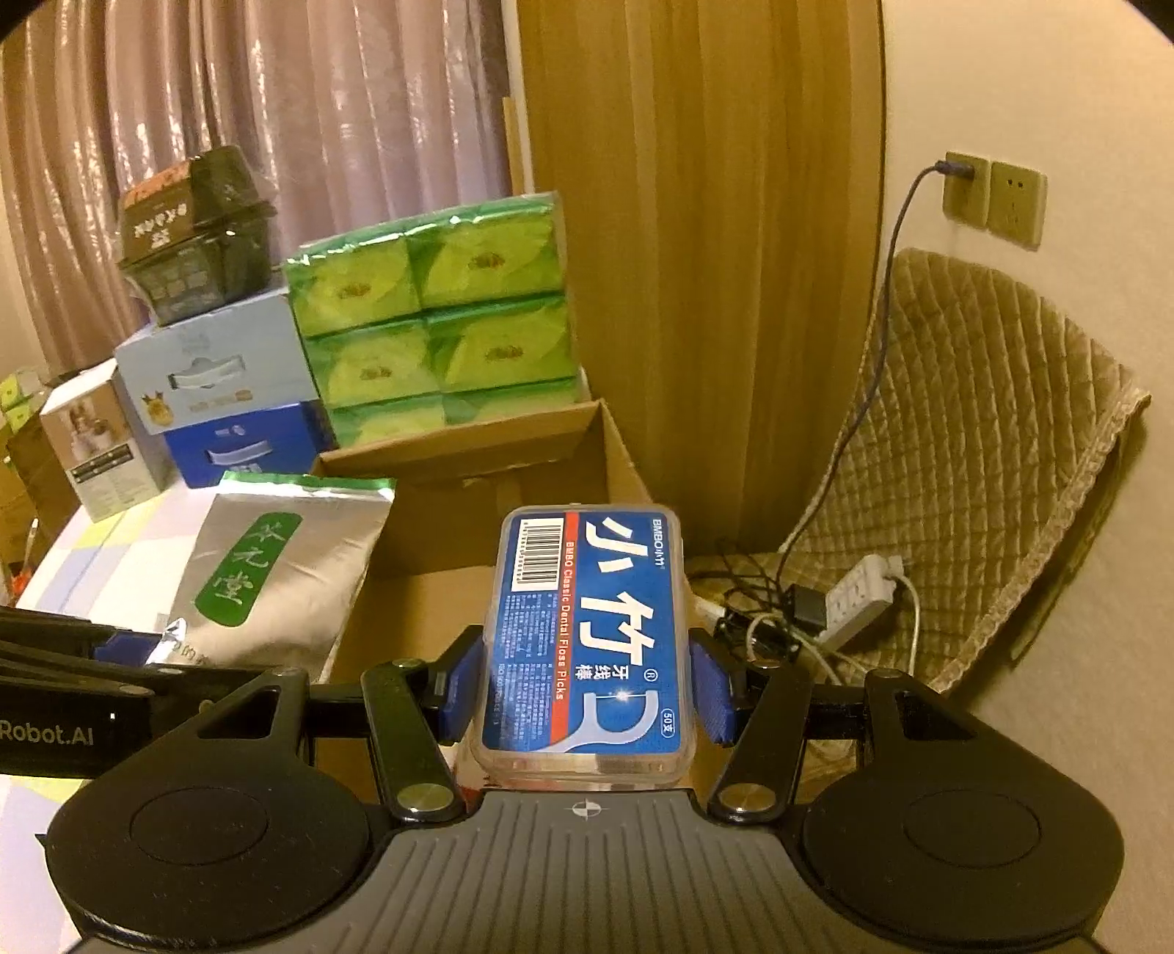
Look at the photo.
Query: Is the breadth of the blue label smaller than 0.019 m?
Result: no
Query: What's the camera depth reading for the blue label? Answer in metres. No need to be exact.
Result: roughly 0.12 m
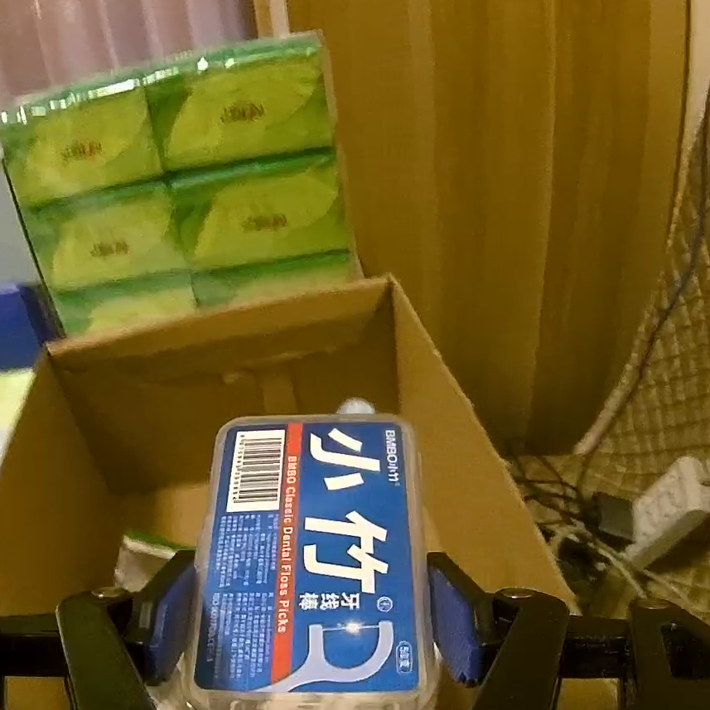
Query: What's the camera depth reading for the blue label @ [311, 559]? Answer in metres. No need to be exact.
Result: roughly 0.13 m
